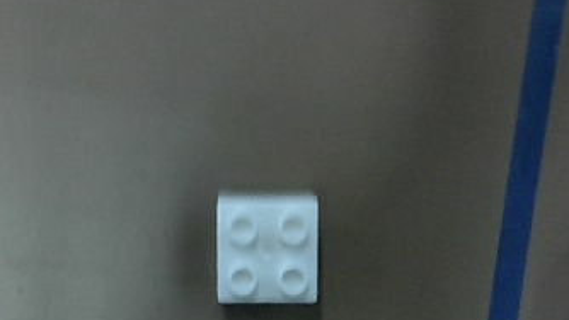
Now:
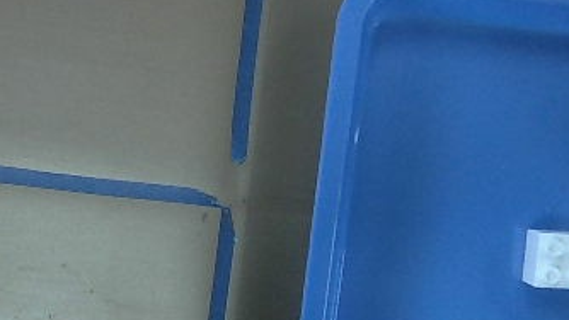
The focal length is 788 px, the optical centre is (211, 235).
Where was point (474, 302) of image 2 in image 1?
out of view
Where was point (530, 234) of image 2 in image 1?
out of view
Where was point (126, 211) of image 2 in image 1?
out of view
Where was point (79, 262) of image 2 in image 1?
out of view
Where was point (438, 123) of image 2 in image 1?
out of view
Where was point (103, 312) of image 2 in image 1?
out of view
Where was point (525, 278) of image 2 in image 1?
out of view
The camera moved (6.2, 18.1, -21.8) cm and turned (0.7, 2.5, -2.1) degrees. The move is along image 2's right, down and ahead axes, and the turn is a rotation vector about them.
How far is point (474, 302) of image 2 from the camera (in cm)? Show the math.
Same point in image 1: out of view, so can't triangulate
Depth by eye ≈ 48.2 cm
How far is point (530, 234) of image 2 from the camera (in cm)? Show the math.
Same point in image 1: out of view, so can't triangulate
Depth by eye ≈ 46.4 cm
